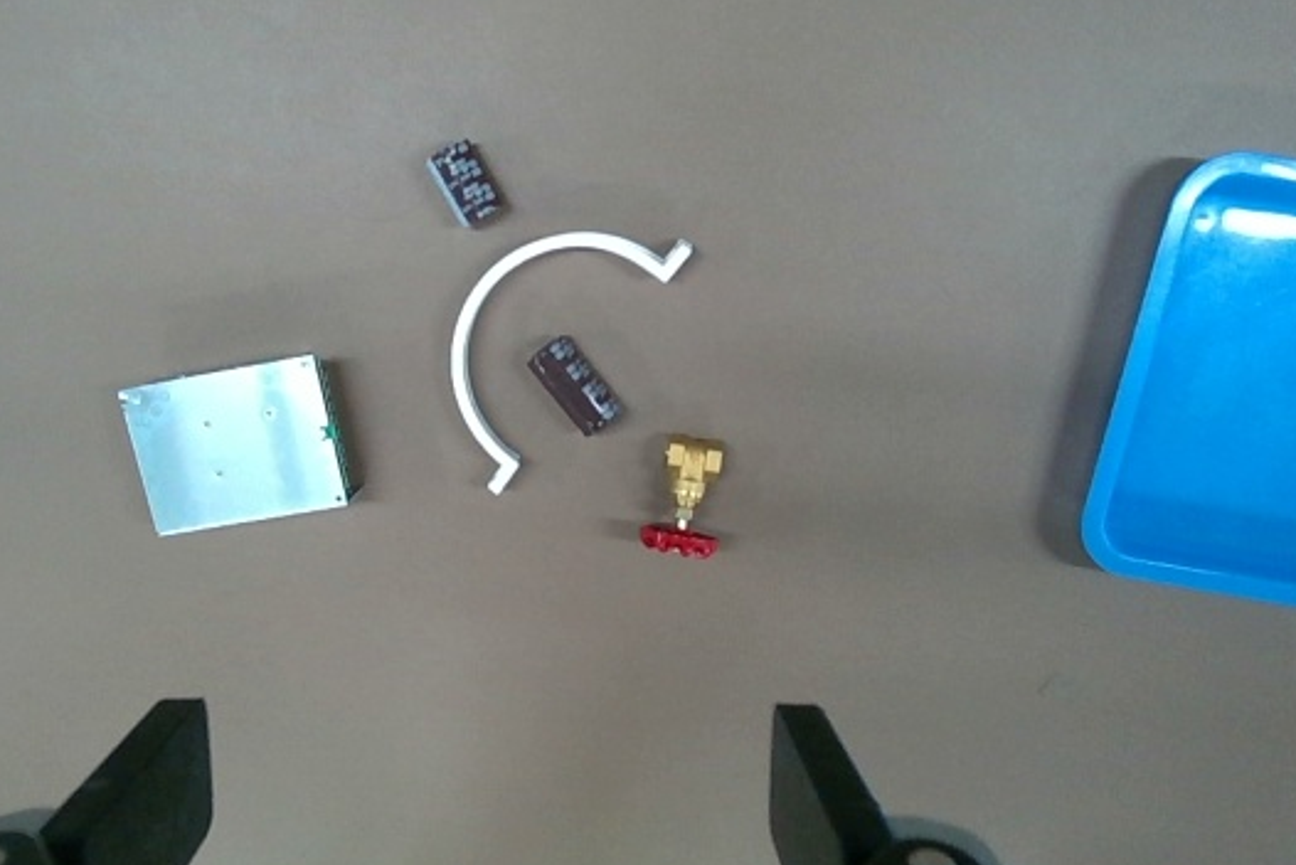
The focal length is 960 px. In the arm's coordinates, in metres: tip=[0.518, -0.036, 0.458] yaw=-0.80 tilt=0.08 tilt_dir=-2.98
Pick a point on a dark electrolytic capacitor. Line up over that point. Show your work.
Dark electrolytic capacitor: at (567, 373)
Going straight down, the gripper lands at: (567, 384)
Offset right in the picture: about 0.001 m
Offset up in the picture: about 0.006 m
Picture right, in the arm's axes = (cos(yaw), sin(yaw)) = (cos(-0.80), sin(-0.80)) = (0.697, -0.717)
Picture up, in the arm's axes = (-sin(yaw), cos(yaw)) = (0.717, 0.697)
Move = offset right * picture right + offset up * picture up = 0.001 * (0.697, -0.717) + 0.006 * (0.717, 0.697) = (0.005, 0.003) m
Target = tip + move = (0.518, -0.036) + (0.005, 0.003) = (0.523, -0.033) m
Length of the move = sqrt(0.005^2 + 0.003^2) = 0.006 m
Lined up before the move (within 0.02 m)? 0.006 < 0.02, so yes
